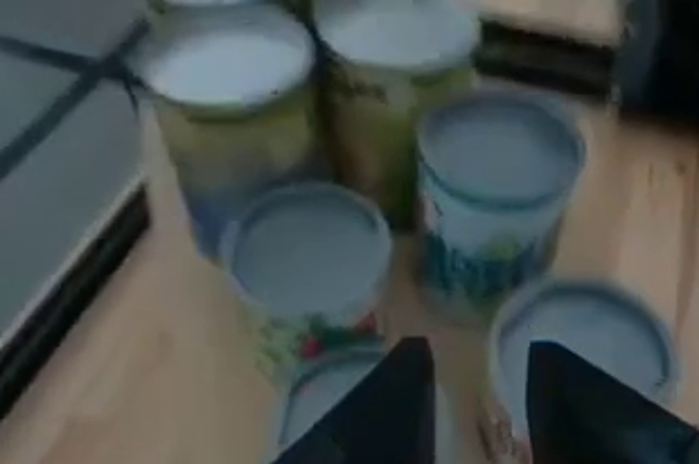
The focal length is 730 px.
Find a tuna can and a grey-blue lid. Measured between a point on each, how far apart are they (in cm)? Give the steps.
Tuna can: pixel (310, 237), depth ≈ 28.3 cm
Grey-blue lid: pixel (499, 138), depth ≈ 28.3 cm
Gap in the image plane ≈ 8.3 cm
Depth gap = 28.3 - 28.3 = 0.0 cm
Distance = √(gap in the image plane² + depth gap²) = √(8.3² + 0.0²) = 8.3 cm
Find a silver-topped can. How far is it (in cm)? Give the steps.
Pixel: (224, 64)
Edge pixels: (167, 147), (314, 95)
Span in the image = √((314 - 167)² + (147 - 95)²) = 156 px
True span ≈ 6.0 cm
Distance = focal length · true span / span in the image = 730 · 6.0 / 156 = 28.1 cm
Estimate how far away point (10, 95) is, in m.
1.899
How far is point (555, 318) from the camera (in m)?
0.266
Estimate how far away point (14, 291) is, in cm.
150.3
